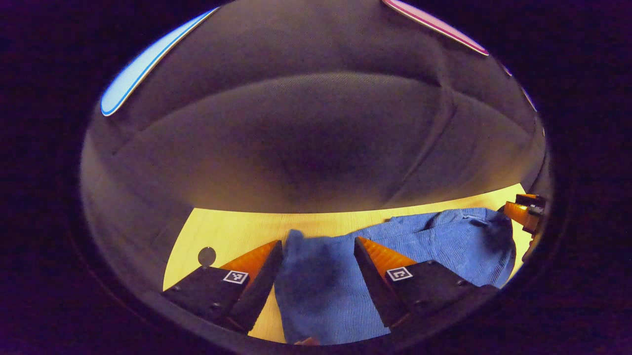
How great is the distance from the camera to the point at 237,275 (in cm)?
7.1
